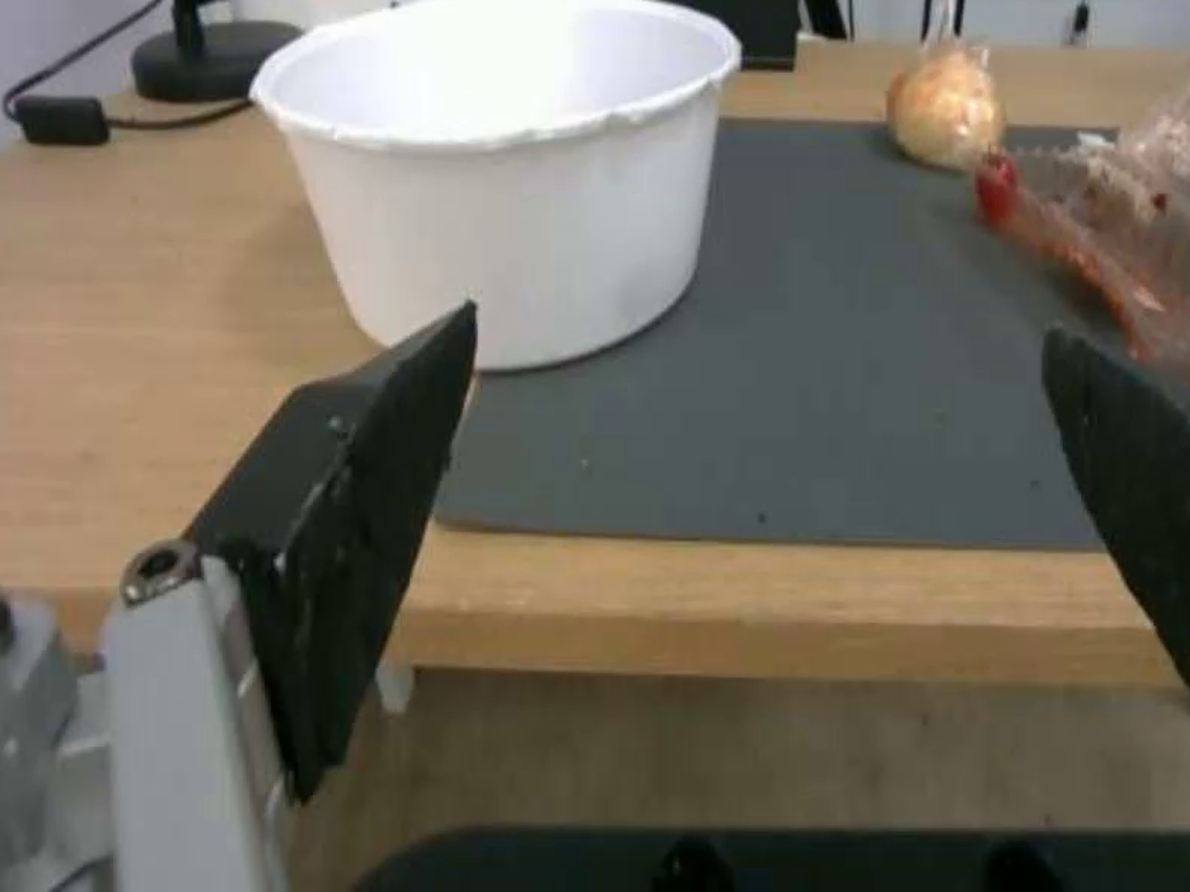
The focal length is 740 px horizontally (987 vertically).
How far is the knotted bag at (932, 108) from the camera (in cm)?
48.5
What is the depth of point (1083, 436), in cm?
11.0
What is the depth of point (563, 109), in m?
0.465
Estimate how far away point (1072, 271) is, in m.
0.407
